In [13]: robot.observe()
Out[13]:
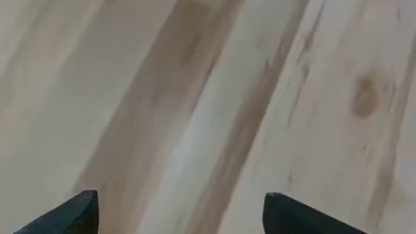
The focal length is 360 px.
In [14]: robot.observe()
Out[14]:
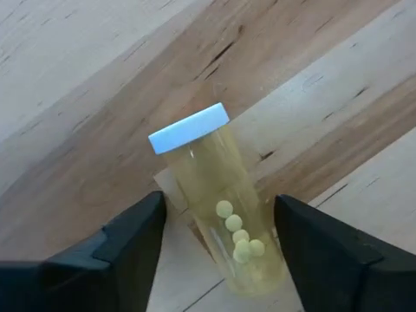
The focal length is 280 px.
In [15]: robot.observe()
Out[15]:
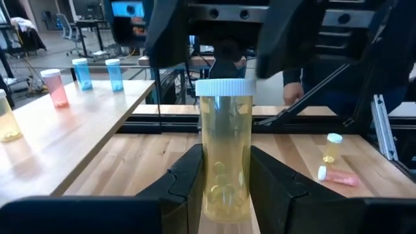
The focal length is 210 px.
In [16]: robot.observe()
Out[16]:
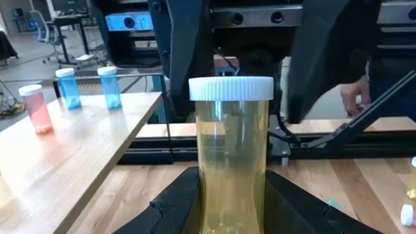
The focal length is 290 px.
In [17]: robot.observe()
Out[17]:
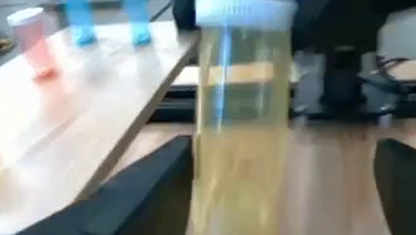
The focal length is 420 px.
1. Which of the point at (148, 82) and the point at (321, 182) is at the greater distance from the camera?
the point at (321, 182)
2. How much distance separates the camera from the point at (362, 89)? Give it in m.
about 0.522 metres
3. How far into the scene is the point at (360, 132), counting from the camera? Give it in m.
about 0.496 metres
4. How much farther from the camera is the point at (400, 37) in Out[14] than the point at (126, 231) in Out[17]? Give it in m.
0.037 metres
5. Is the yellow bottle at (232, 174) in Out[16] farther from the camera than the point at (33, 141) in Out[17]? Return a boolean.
false
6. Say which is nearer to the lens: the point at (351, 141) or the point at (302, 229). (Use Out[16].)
the point at (302, 229)
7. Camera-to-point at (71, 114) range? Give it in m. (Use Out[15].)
about 0.332 metres
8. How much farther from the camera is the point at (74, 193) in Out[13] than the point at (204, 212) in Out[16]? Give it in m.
0.101 metres
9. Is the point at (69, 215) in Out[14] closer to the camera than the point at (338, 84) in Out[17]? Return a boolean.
true
